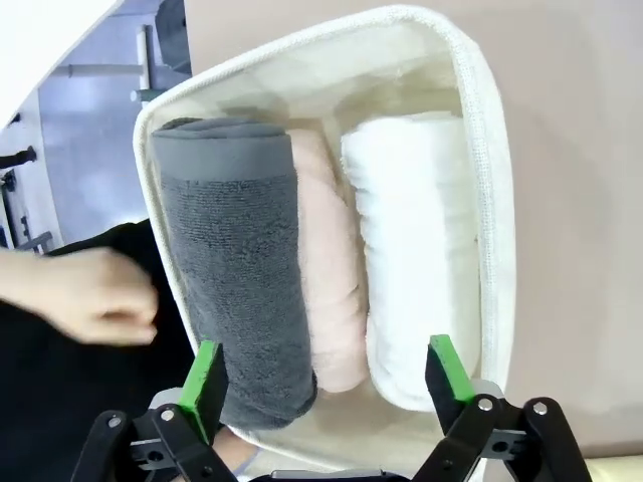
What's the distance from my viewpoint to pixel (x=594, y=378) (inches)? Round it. It's 9 inches away.
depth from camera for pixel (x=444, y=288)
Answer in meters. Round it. Pixel (x=444, y=288) sits about 0.20 meters away.
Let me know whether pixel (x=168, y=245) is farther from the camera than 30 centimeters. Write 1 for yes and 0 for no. 0
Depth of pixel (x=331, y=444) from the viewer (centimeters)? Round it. The depth is 26 centimeters.
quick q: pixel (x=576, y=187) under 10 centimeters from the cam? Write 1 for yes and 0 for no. 0
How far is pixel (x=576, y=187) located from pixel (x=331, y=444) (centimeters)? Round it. About 27 centimeters.
